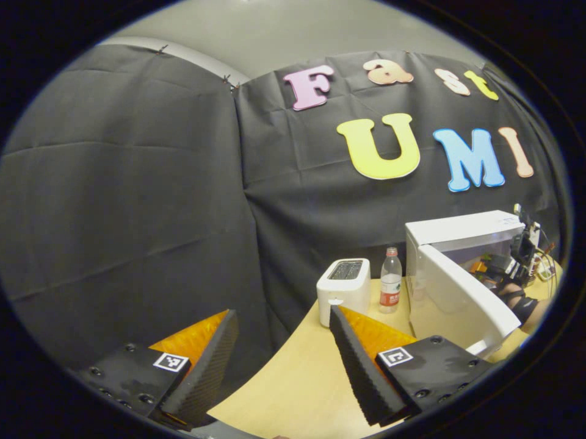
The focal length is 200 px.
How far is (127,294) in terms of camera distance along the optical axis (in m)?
0.382

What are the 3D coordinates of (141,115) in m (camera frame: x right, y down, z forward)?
(-0.570, -0.464, 0.471)

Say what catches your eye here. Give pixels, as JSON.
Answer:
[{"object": "light wooden table", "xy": [292, 378]}]

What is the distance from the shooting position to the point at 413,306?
1.413ft

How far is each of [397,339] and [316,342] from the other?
0.474 meters

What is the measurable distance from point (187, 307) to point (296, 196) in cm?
69.4

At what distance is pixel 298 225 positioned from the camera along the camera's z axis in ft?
2.958

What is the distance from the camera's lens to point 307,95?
860 millimetres

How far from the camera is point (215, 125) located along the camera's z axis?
82.4 cm

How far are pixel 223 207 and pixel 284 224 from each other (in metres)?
0.301

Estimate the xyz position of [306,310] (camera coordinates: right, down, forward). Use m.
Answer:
(0.085, 0.583, 0.998)

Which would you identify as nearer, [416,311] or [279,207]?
[416,311]

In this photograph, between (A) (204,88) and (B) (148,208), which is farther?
(A) (204,88)

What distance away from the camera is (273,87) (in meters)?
0.923

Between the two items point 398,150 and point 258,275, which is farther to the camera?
point 258,275

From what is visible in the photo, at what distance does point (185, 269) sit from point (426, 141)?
1.129 metres

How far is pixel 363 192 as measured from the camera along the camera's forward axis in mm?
776

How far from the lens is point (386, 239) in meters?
0.769
